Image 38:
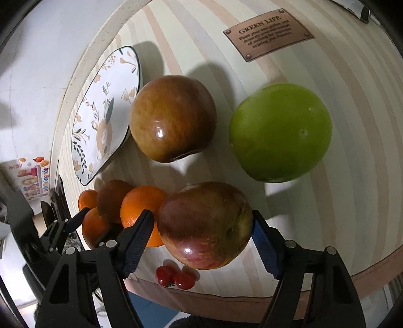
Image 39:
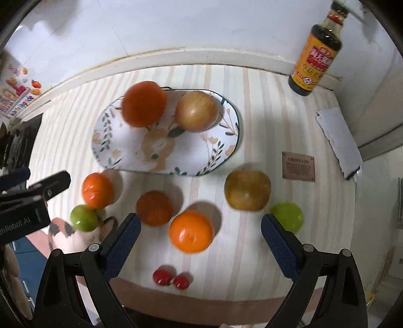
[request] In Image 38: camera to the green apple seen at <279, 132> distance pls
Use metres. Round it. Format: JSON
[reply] {"estimate_m": 0.06}
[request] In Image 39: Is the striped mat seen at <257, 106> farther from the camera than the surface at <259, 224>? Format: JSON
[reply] {"estimate": true}
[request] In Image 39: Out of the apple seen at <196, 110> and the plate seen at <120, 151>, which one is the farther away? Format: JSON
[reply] {"estimate": "plate"}
